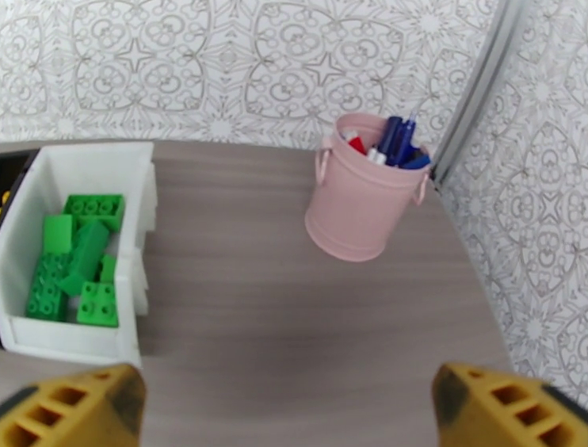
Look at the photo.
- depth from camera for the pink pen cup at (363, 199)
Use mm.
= 274
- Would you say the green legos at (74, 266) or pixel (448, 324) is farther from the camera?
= pixel (448, 324)
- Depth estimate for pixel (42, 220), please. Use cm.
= 23.0
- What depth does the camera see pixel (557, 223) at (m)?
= 0.299
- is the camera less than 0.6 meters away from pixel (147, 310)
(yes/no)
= yes
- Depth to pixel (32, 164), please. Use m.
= 0.219
